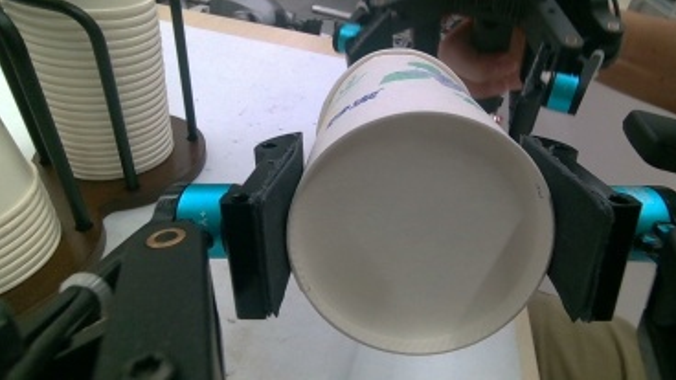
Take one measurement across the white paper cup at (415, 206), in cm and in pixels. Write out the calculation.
Real size ≈ 5.2 cm
Opposite edges: (311, 300), (500, 131)
Apparent size = √((500 - 311)² + (300 - 131)²) = 254 px
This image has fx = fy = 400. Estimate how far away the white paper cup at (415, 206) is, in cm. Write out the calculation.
Depth = focal length · real size / apparent size = 400 · 5.2 / 254 = 8.2 cm
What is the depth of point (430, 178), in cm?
7.8
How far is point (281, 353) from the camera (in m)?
0.195
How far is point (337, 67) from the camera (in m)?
0.494
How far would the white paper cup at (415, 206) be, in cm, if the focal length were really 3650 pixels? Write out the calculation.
Depth = focal length · real size / apparent size = 3650 · 5.2 / 254 = 74.7 cm
